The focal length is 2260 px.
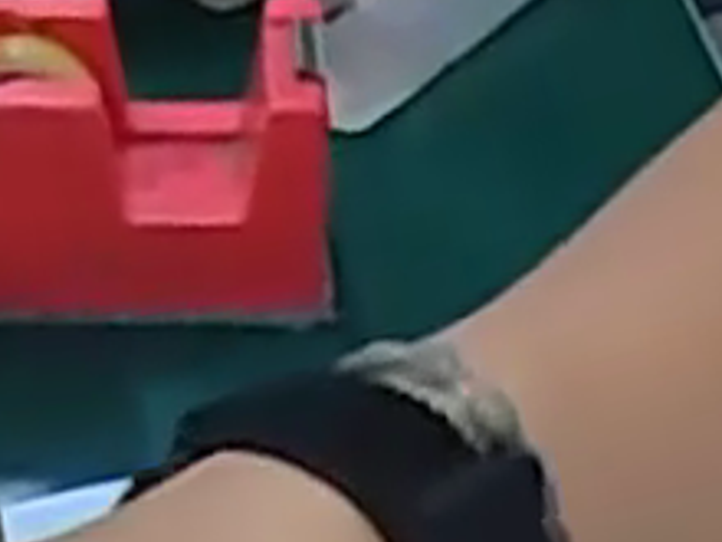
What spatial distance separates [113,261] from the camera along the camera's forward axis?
607 mm

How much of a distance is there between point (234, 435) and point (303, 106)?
30.5cm

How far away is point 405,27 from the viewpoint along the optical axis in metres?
0.710

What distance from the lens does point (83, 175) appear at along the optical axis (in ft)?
1.943

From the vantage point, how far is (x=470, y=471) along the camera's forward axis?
0.873 feet

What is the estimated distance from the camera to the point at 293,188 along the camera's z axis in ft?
1.963

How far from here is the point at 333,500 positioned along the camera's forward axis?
0.866ft

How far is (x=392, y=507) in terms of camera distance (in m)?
0.264

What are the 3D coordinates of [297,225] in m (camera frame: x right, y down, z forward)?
(-0.017, -0.012, 0.607)

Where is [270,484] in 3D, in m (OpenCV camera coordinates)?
(-0.011, 0.025, 0.268)

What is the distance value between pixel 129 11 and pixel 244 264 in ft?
0.463

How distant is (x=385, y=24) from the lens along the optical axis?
71.3 cm

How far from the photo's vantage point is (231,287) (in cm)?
61.7

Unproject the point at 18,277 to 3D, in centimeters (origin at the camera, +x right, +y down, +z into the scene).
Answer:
(-9.2, 0.2, 60.9)
